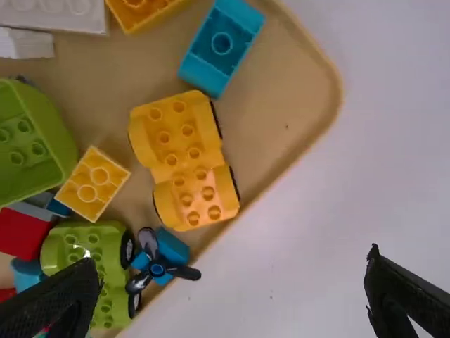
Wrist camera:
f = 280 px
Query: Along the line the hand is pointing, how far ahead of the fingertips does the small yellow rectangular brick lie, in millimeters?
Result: 98 mm
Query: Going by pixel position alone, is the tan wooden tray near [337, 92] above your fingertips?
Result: yes
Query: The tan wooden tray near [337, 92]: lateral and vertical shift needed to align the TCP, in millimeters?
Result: right by 78 mm, then up by 36 mm
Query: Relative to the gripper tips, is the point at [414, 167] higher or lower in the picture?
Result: higher
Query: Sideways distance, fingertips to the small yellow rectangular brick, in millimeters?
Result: left by 97 mm
